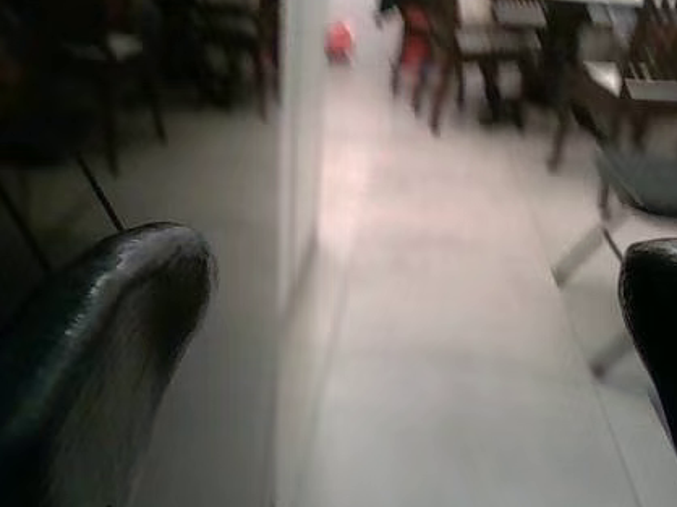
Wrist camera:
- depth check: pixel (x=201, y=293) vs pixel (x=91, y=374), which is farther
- Farther: pixel (x=201, y=293)
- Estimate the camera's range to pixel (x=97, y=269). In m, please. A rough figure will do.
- About 0.08 m.
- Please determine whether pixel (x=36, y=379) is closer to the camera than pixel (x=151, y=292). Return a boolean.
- True
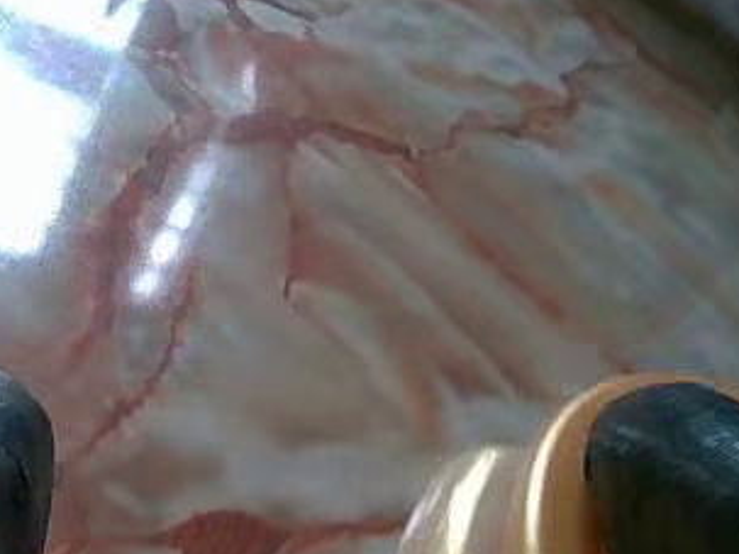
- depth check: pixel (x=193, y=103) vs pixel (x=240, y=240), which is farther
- Farther: pixel (x=193, y=103)
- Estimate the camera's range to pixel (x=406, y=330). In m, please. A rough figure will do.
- About 0.25 m.
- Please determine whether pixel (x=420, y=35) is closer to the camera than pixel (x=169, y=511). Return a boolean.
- False
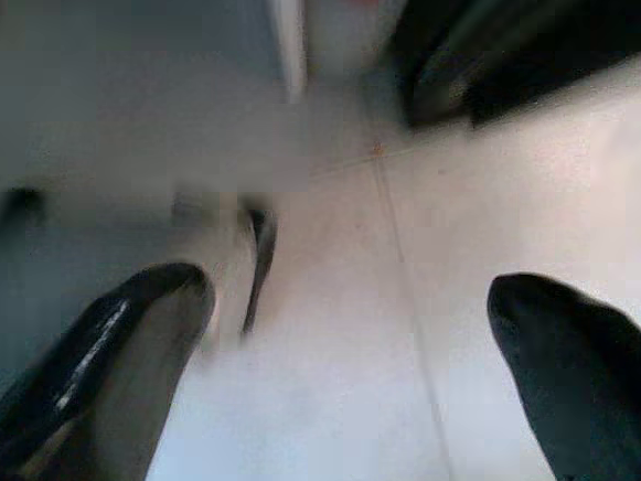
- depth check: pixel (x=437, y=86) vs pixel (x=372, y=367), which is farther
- Farther: pixel (x=372, y=367)
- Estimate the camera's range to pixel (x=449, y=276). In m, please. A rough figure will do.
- About 0.63 m.
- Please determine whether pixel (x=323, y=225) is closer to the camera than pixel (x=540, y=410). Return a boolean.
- False
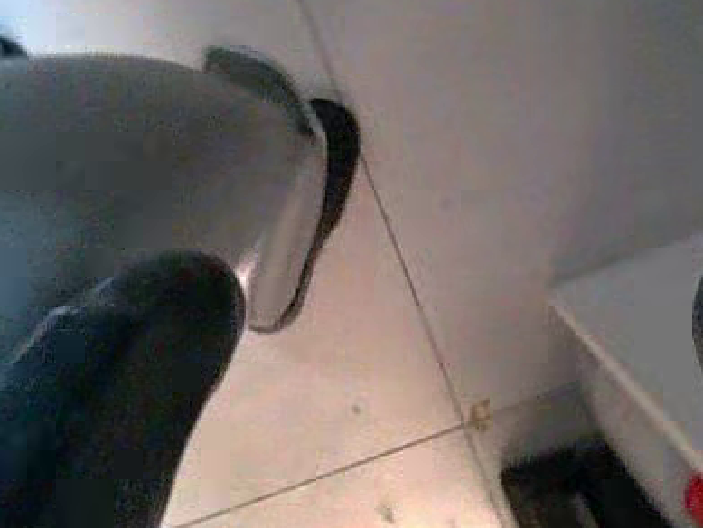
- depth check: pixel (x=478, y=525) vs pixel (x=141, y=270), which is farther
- Farther: pixel (x=478, y=525)
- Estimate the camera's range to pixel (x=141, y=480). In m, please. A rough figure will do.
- About 0.08 m.
